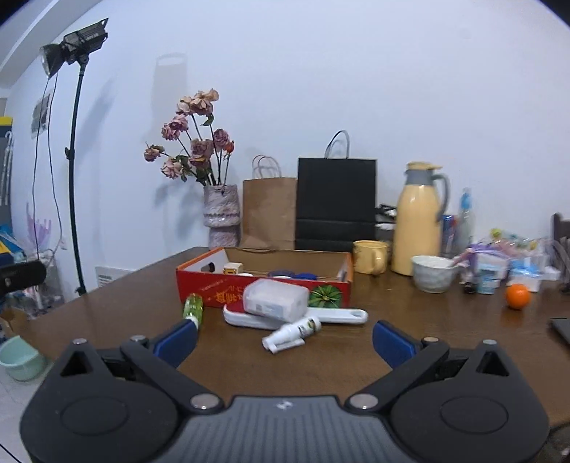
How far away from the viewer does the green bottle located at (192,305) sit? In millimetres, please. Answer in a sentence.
The estimated depth of the green bottle located at (192,305) from the camera is 426 millimetres.

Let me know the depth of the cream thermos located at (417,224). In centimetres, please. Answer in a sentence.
The cream thermos located at (417,224) has a depth from the camera of 65.8 centimetres.

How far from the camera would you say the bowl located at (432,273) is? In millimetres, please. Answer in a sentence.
Along the camera's viewing axis, the bowl located at (432,273) is 532 millimetres out.

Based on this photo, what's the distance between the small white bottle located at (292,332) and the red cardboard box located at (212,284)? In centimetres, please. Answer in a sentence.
The red cardboard box located at (212,284) lies at a distance from the small white bottle located at (292,332) of about 19.0 centimetres.

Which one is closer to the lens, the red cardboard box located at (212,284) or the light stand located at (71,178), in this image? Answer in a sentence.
Of the red cardboard box located at (212,284) and the light stand located at (71,178), the lower depth value goes to the red cardboard box.

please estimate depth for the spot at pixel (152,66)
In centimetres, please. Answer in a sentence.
The spot at pixel (152,66) lies at roughly 104.0 centimetres from the camera.

